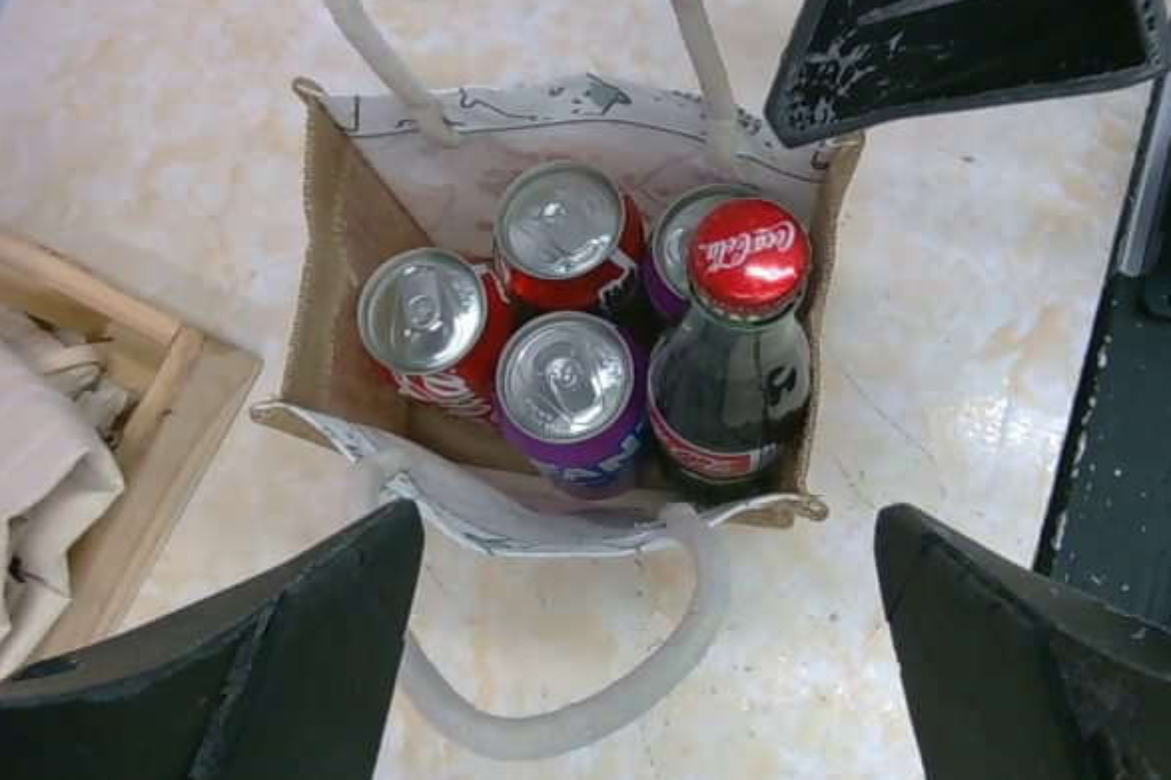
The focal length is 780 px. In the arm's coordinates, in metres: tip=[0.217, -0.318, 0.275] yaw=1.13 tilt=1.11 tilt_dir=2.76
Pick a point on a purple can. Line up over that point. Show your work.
Purple can: pixel (567, 380)
Going straight down, the gripper lands at: (684, 555)
Gap right in the image ≈ -0.049 m
Gap up in the image ≈ 0.072 m
Image right, in the arm's axes = (cos(yaw), sin(yaw)) = (cos(1.13), sin(1.13)) = (0.427, 0.904)
Image up, in the arm's axes = (-sin(yaw), cos(yaw)) = (-0.904, 0.427)
Move = gap right * image right + gap up * image up = -0.049 * (0.427, 0.904) + 0.072 * (-0.904, 0.427) = (-0.086, -0.014) m
New position = tip + move = (0.217, -0.318) + (-0.086, -0.014) = (0.131, -0.332) m
Length of the move = sqrt((-0.086)^2 + (-0.014)^2) = 0.087 m
Lined up already (within 0.02 m)? 0.087 >= 0.02, so no
